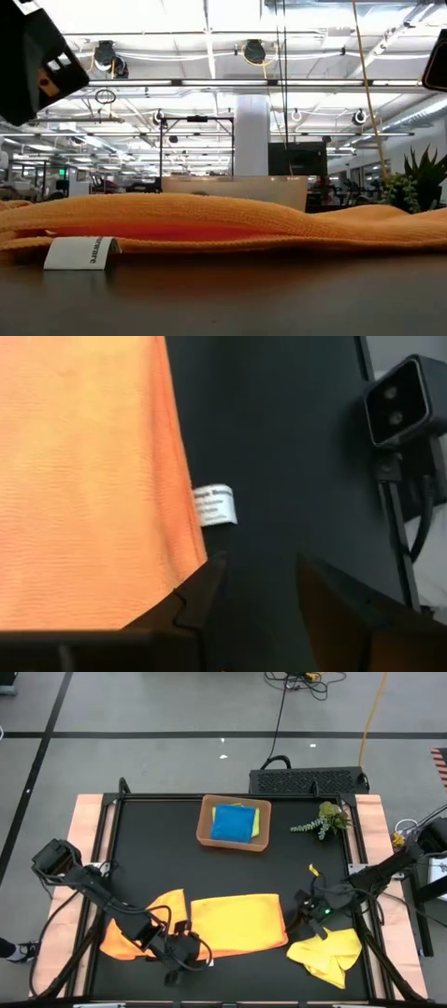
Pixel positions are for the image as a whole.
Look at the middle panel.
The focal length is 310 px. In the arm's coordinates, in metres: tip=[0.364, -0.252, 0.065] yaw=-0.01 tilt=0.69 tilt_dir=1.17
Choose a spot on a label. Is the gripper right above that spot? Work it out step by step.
Label: at (213, 507)
Going straight down, the gripper lands at: (218, 580)
Gap right in the image ≈ -0.004 m
Gap up in the image ≈ 0.040 m
Image right, in the arm's axes = (cos(yaw), sin(yaw)) = (cos(-0.01), sin(-0.01)) = (1.000, -0.010)
Image up, in the arm's axes = (-sin(yaw), cos(yaw)) = (0.010, 1.000)
Move = gap right * image right + gap up * image up = -0.004 * (1.000, -0.010) + 0.040 * (0.010, 1.000) = (-0.004, 0.040) m
Target = tip + move = (0.364, -0.252) + (-0.004, 0.040) = (0.360, -0.212) m
Length of the move = sqrt((-0.004)^2 + 0.040^2) = 0.040 m
Lined up (within 0.02 m)? 0.040 >= 0.02, so no
